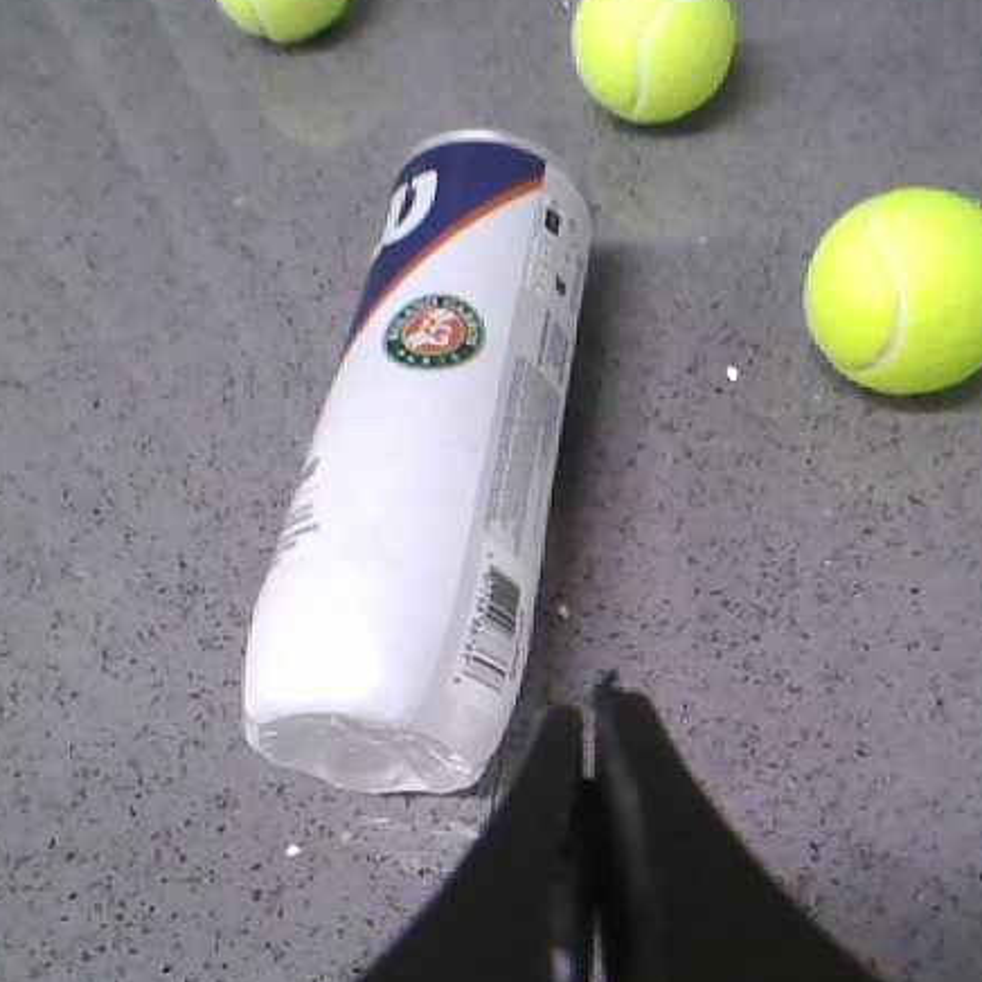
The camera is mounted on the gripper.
Operator: Quick check: is the can at (390, 629) narrow enough for fingers that open to 27 mm? Reply YES or NO.
Robot: NO.
Operator: To reach the can at (390, 629), which way would the tennis ball at (915, 275) need to slide across the image, right or left?
Robot: Left.
Operator: Picture-wise, is the can at (390, 629) up or down from the tennis ball at (915, 275)?
Robot: Down.
